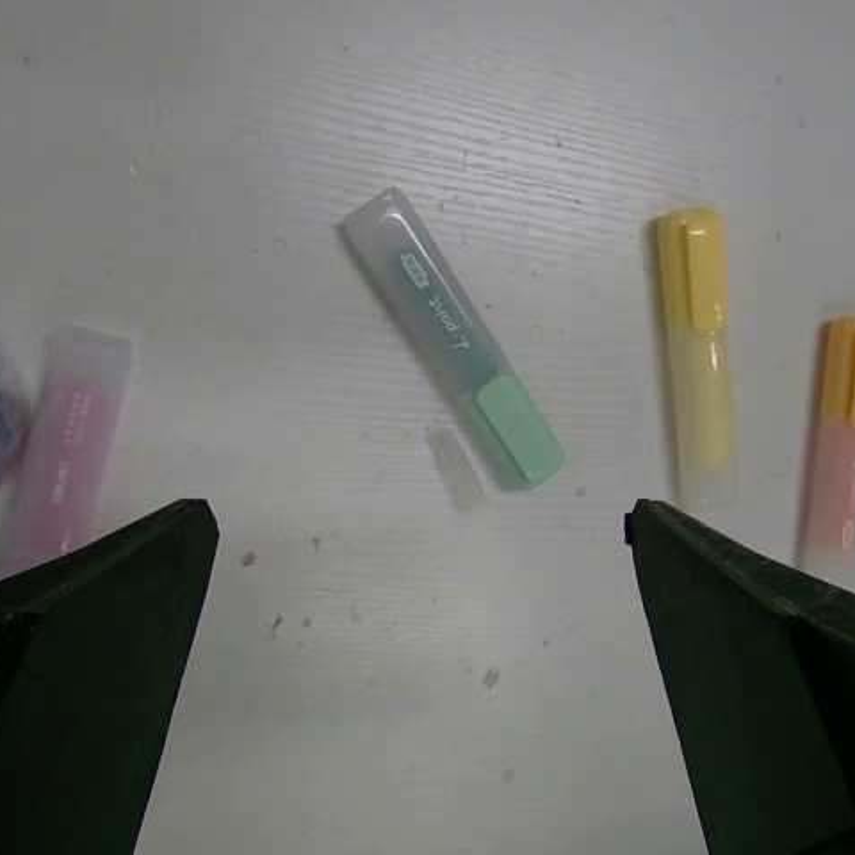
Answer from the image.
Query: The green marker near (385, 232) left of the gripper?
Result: yes
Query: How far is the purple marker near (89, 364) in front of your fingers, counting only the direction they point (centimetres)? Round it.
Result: 8 cm
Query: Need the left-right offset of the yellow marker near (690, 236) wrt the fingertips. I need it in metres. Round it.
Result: right by 0.09 m
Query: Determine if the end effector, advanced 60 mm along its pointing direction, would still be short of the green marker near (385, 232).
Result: yes
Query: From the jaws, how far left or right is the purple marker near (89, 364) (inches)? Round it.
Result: left by 4 in
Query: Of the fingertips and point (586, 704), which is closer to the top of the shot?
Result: the fingertips
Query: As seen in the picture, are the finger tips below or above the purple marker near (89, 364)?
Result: below
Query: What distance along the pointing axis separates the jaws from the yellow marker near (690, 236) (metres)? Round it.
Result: 0.14 m
